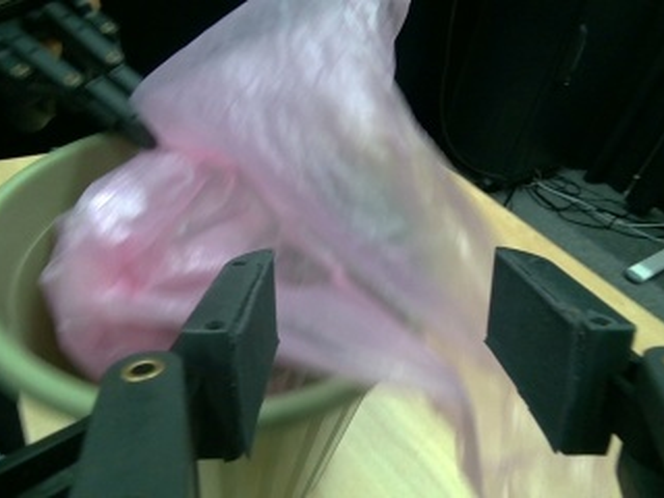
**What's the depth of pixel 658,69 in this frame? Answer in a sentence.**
Along the camera's viewing axis, pixel 658,69 is 1.8 meters out.

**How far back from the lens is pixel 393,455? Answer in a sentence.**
The camera sees pixel 393,455 at a depth of 0.3 meters.

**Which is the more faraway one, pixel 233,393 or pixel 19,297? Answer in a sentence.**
In this photo, of pixel 233,393 and pixel 19,297, the more distant one is pixel 19,297.

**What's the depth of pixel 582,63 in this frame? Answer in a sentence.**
The estimated depth of pixel 582,63 from the camera is 1.6 meters.

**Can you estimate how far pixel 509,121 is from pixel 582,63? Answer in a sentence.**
From pixel 582,63 to pixel 509,121 it is 0.3 meters.

